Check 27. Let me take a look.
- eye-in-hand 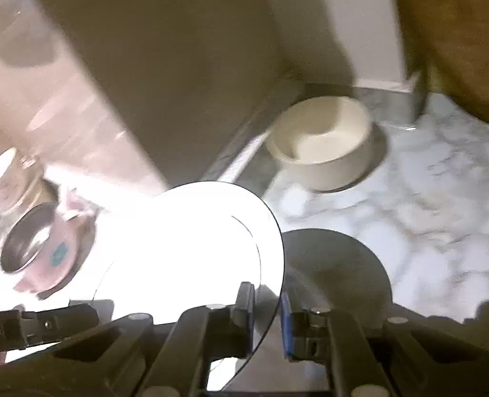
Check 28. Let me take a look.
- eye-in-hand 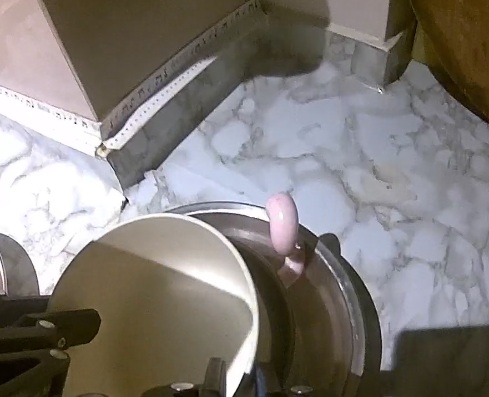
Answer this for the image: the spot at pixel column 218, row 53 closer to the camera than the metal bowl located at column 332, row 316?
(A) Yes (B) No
(B) No
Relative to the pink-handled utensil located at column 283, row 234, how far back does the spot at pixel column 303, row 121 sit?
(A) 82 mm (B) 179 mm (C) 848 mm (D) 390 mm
(B) 179 mm
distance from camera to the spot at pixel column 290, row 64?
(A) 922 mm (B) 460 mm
(B) 460 mm
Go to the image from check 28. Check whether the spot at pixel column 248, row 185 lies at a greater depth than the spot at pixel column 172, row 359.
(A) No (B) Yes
(B) Yes
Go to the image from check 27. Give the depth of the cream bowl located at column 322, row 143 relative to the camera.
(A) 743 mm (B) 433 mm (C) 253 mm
(B) 433 mm
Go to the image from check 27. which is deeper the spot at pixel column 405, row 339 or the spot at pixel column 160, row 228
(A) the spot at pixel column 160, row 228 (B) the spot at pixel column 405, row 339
(A) the spot at pixel column 160, row 228
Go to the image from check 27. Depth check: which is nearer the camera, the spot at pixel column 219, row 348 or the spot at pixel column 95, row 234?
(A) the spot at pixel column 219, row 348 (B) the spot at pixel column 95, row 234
(A) the spot at pixel column 219, row 348
